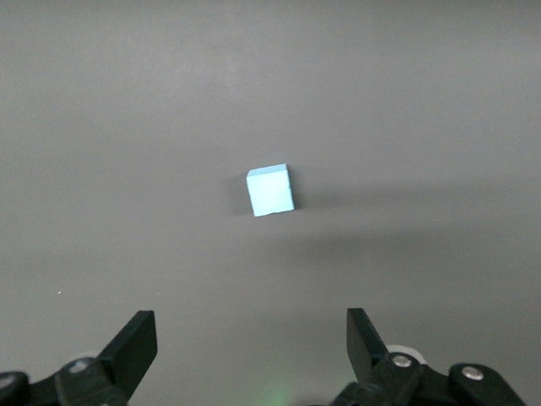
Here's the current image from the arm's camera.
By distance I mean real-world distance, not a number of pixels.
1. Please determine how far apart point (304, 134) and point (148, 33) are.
That's roughly 28.0cm.
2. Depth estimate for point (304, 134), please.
51.8cm from the camera.
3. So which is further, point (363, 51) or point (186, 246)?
That would be point (186, 246).
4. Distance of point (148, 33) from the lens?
48.6cm, roughly.
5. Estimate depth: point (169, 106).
About 51.4cm from the camera.
